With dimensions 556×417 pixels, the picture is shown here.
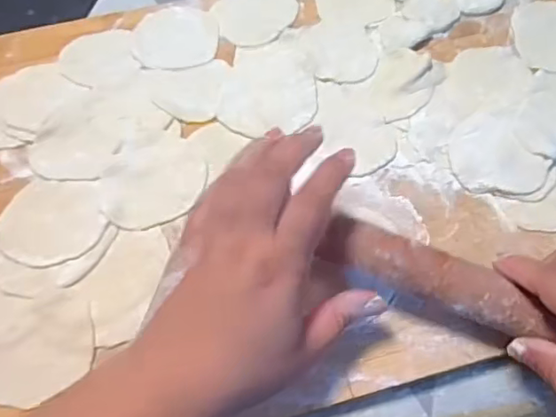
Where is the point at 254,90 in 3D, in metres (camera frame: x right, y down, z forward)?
(-0.017, -0.092, 0.428)

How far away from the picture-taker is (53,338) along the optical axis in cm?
36.3

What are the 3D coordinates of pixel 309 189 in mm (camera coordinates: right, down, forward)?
(18, -11, 297)

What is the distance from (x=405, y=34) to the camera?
1.415 feet

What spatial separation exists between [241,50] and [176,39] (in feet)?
0.185

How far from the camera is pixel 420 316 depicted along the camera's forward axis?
1.124 ft

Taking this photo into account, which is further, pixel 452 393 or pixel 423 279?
pixel 452 393

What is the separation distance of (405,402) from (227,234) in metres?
0.153

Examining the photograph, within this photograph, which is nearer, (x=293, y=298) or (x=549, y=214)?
(x=293, y=298)

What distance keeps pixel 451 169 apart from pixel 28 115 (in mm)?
317

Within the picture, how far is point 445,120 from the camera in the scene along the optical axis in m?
0.393

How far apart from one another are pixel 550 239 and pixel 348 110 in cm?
16.6

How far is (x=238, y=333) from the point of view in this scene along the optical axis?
27.7 centimetres

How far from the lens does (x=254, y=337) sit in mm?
278

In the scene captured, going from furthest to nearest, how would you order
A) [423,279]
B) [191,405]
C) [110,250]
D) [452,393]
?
[110,250]
[452,393]
[423,279]
[191,405]

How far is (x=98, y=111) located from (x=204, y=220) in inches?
7.07

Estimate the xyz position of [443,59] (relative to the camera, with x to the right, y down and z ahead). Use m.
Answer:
(0.132, -0.119, 0.424)

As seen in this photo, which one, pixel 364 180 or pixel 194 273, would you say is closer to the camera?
pixel 194 273

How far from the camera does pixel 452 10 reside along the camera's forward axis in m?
0.441

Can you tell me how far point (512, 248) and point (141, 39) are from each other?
0.331 meters

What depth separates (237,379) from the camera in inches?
10.80

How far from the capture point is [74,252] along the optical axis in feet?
1.267

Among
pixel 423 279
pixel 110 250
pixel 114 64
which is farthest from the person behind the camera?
pixel 114 64
